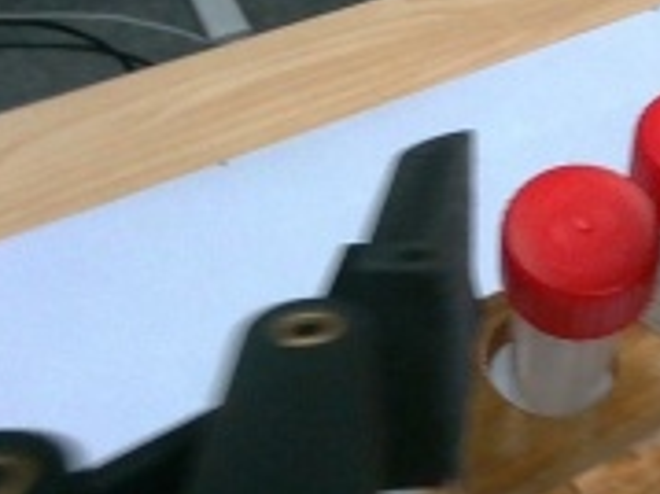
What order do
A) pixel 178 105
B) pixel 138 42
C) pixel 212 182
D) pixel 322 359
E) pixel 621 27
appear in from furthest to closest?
pixel 138 42 → pixel 178 105 → pixel 621 27 → pixel 212 182 → pixel 322 359

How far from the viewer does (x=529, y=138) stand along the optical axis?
0.29 metres

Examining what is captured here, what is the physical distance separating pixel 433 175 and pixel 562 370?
1.14 inches

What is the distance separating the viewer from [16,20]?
60.09 inches

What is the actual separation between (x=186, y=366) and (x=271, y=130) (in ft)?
0.41

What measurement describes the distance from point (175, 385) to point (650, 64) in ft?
0.71

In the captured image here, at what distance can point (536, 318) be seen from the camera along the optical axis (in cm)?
8.6

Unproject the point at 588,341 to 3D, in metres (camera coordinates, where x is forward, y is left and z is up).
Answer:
(0.086, -0.028, -0.011)

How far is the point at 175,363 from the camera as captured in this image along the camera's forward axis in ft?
0.83

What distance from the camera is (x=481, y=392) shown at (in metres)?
0.14

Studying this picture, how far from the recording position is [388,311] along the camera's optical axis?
76 mm

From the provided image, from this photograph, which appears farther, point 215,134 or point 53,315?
point 215,134

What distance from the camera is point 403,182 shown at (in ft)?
0.30

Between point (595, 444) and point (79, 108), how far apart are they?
29.6 centimetres

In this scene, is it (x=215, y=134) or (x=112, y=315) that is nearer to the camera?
(x=112, y=315)

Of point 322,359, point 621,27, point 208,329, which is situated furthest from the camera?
point 621,27

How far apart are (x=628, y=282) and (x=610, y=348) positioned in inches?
0.60

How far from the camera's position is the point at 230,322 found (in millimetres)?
261

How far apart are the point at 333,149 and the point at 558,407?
0.632ft

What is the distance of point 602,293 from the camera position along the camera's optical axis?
0.257 feet

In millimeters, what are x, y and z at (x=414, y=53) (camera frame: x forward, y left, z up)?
(366, -39, 89)

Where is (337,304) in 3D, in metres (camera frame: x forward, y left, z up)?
(0.073, -0.001, -0.005)

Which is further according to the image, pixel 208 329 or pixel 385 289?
pixel 208 329
